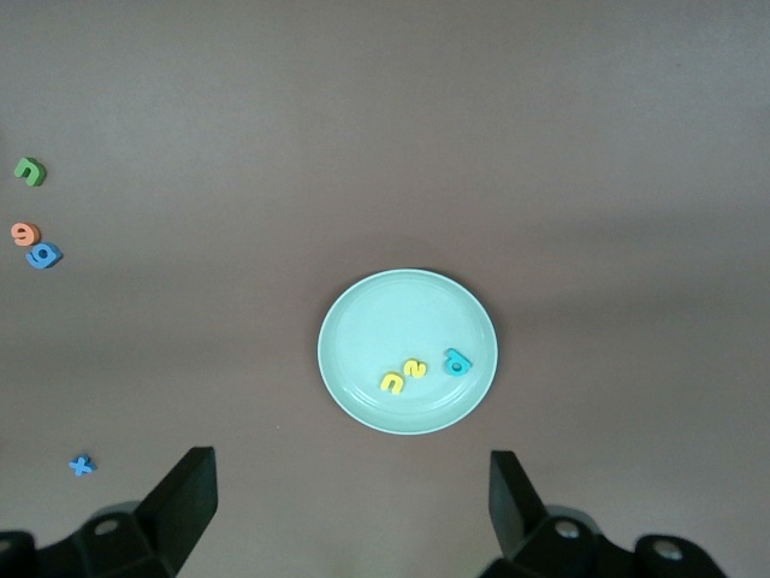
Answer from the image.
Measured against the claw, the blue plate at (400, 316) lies right.
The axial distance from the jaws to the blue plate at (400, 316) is 0.360 m.
